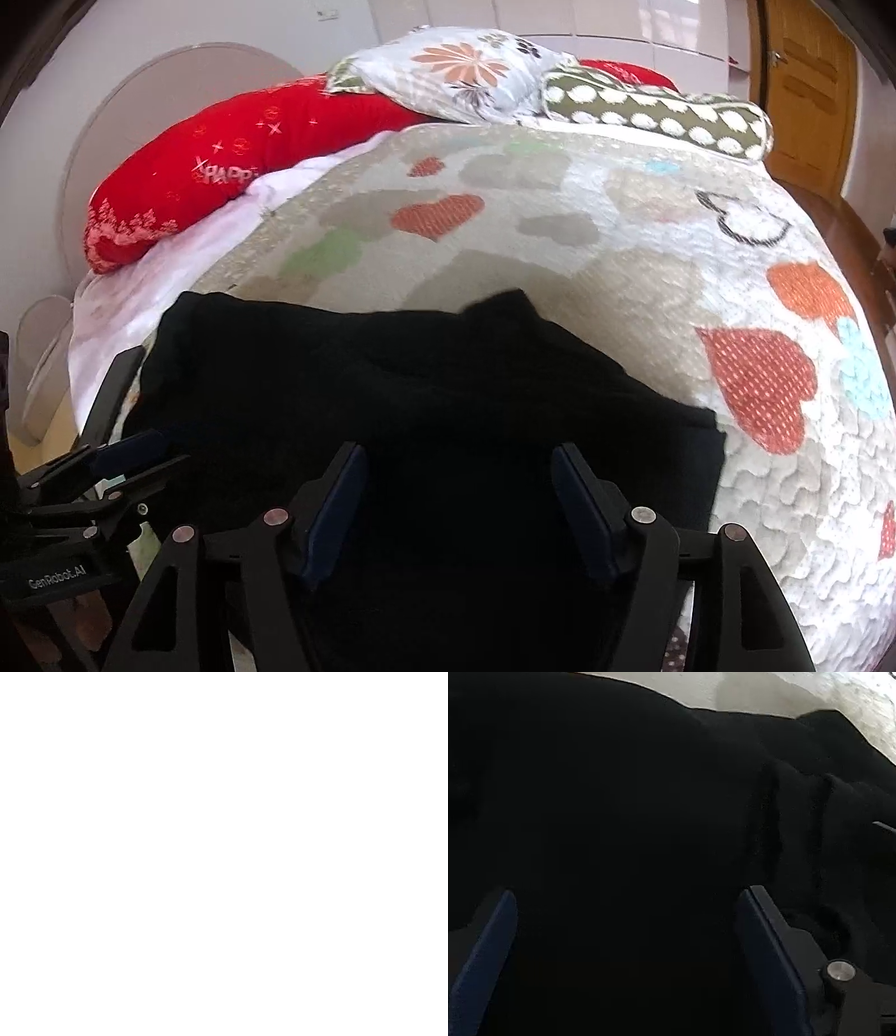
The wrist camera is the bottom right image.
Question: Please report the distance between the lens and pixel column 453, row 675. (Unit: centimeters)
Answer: 13.4

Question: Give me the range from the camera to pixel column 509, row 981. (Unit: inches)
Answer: 4.9

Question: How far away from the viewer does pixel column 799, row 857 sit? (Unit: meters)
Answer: 0.172

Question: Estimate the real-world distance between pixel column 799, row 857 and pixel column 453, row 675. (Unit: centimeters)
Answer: 17.0

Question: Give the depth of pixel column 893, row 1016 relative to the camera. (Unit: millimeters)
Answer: 72

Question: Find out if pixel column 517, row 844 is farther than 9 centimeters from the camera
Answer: yes

